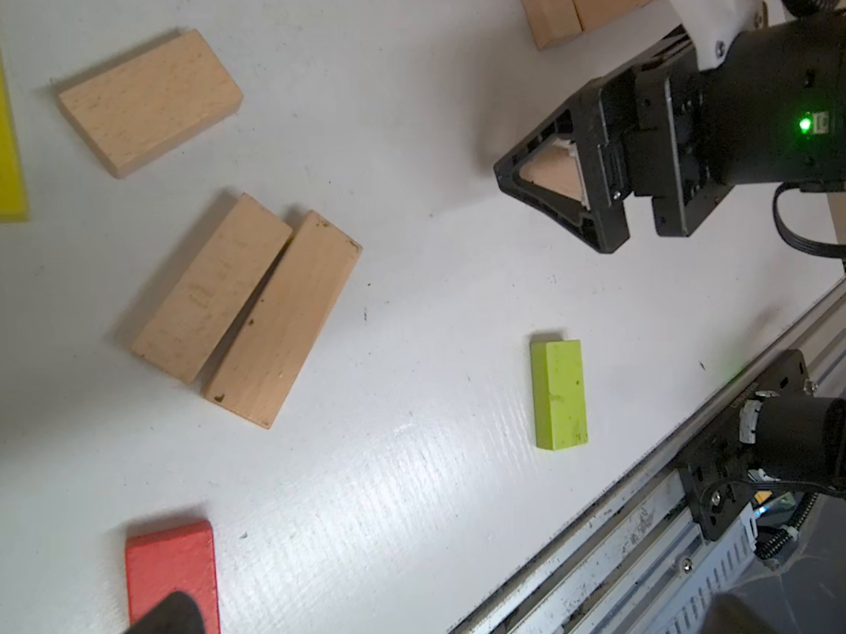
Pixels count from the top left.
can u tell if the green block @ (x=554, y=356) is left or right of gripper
The green block @ (x=554, y=356)? right.
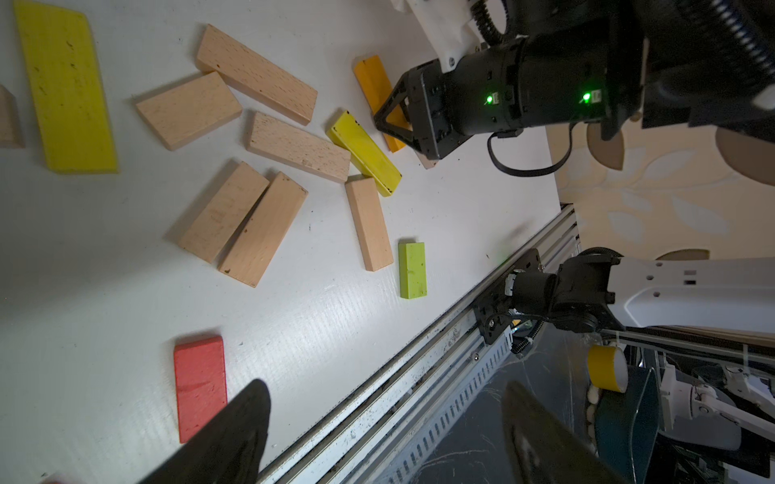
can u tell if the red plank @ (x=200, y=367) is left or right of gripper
The red plank @ (x=200, y=367)? left.
